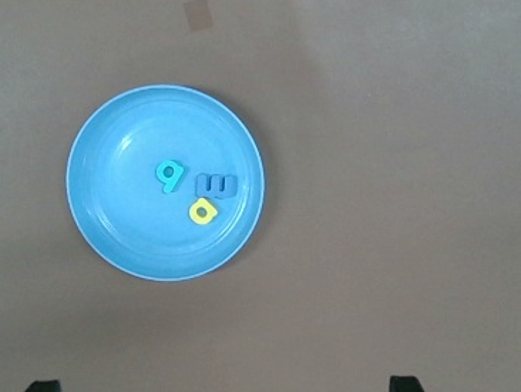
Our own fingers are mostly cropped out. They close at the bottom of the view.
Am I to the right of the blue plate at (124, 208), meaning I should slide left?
Yes.
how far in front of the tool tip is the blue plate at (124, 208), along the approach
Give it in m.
About 0.41 m.
